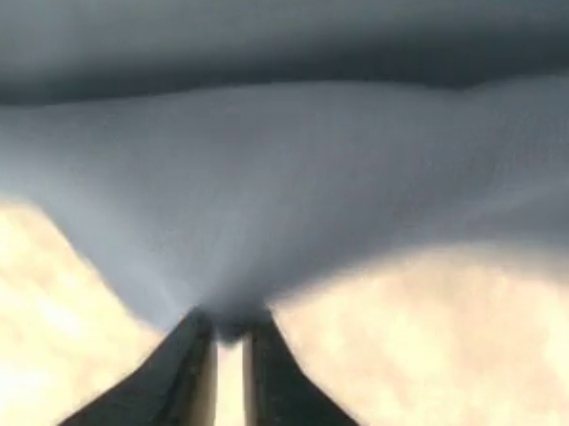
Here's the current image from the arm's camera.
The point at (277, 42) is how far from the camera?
18.8 centimeters.
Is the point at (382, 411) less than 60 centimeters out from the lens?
Yes.
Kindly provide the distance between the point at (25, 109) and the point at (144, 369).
14.1 centimeters.
